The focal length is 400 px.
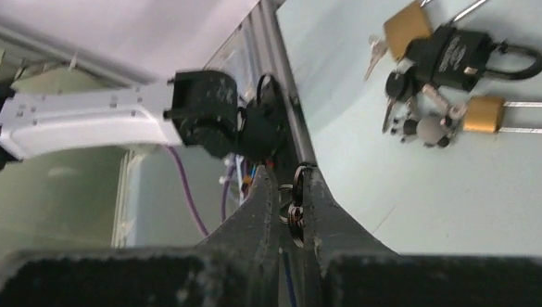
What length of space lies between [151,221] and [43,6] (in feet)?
1.369

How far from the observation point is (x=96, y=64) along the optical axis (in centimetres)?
77.7

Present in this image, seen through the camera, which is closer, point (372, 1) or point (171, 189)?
point (372, 1)

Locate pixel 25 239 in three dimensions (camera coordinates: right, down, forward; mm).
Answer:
(-904, 315, 1543)

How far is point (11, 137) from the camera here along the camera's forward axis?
44.0cm

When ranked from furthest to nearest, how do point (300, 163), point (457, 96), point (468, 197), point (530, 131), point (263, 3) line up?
1. point (263, 3)
2. point (300, 163)
3. point (457, 96)
4. point (468, 197)
5. point (530, 131)

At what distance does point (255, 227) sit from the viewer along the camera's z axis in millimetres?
89

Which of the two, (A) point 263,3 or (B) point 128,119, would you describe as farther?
(A) point 263,3

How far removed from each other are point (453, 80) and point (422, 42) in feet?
0.193

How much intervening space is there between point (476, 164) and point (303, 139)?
222 mm

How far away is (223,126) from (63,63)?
48.0 centimetres

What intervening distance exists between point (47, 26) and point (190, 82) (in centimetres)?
41.7

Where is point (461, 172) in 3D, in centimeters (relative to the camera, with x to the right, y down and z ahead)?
(15.8, 1.6, 32.2)

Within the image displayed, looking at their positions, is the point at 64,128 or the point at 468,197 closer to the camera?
the point at 468,197

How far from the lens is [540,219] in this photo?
268mm

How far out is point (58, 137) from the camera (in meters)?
0.448

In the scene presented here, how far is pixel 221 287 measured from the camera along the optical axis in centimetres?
3.4

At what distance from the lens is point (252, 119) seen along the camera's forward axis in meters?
0.481

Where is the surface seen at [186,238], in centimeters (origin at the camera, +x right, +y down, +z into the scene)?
(-13.3, 13.4, 65.2)

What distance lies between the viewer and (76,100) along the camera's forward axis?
1.477ft

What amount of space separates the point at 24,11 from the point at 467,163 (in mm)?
715

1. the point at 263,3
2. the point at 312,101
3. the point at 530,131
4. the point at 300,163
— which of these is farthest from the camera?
the point at 263,3

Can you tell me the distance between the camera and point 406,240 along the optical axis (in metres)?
0.346
